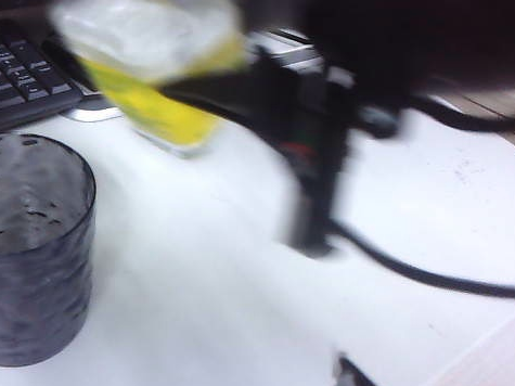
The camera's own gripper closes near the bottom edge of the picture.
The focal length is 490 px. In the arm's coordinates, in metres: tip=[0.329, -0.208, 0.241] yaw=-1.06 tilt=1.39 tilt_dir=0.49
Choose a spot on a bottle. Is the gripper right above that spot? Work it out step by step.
Bottle: pixel (147, 51)
Going straight down, the gripper lands: below the image
Gap right in the image: about -0.011 m
Gap up in the image: about 0.133 m
Image right, in the arm's axes = (cos(yaw), sin(yaw)) = (cos(-1.06), sin(-1.06)) = (0.489, -0.872)
Image up, in the arm's axes = (-sin(yaw), cos(yaw)) = (0.872, 0.489)
Move = gap right * image right + gap up * image up = -0.011 * (0.489, -0.872) + 0.133 * (0.872, 0.489) = (0.111, 0.075) m
Target = tip + move = (0.329, -0.208) + (0.111, 0.075) = (0.440, -0.133) m
Distance to move = sqrt(0.111^2 + 0.075^2) = 0.134 m
Lined up (within 0.02 m)? 0.134 >= 0.02, so no
